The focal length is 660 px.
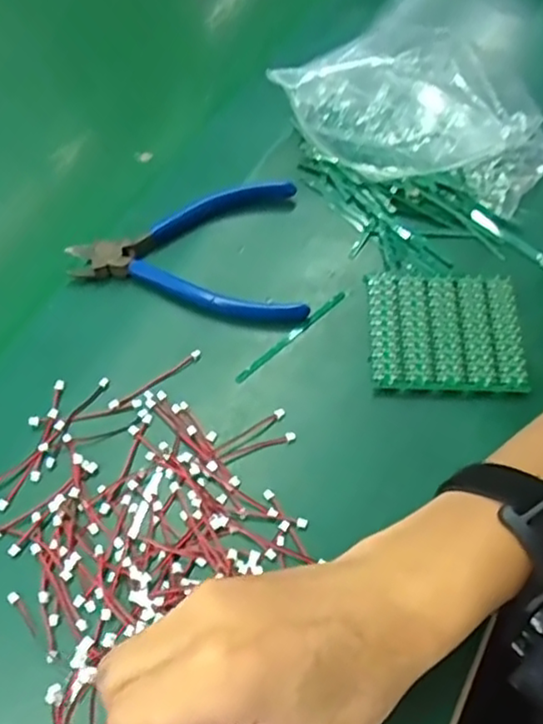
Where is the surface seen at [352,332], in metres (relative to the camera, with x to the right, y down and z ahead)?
(0.048, -0.017, 0.387)

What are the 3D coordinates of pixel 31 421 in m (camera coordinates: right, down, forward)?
(-0.126, 0.032, 0.353)

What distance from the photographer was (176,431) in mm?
353

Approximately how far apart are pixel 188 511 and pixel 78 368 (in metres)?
0.106

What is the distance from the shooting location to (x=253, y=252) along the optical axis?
16.65 inches

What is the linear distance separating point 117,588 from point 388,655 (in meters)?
0.146

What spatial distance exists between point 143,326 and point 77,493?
0.110 meters

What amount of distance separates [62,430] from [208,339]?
0.095 m

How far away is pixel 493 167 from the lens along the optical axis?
0.459 m

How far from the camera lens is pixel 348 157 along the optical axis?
45.1 cm

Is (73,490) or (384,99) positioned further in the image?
(384,99)

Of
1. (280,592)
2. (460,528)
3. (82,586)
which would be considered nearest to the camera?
(280,592)

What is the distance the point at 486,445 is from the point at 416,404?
4.6 cm

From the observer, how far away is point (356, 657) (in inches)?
8.23

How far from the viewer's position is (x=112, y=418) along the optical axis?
35.8cm

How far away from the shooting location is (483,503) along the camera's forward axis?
0.260 metres

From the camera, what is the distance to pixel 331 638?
0.684 feet

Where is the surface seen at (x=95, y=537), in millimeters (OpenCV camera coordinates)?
(-86, 86, 321)

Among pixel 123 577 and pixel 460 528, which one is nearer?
pixel 460 528

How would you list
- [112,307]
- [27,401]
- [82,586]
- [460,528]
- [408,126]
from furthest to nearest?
[408,126] > [112,307] > [27,401] > [82,586] > [460,528]

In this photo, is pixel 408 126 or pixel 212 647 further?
pixel 408 126

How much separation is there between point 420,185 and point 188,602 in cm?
32.6

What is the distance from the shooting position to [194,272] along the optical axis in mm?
404
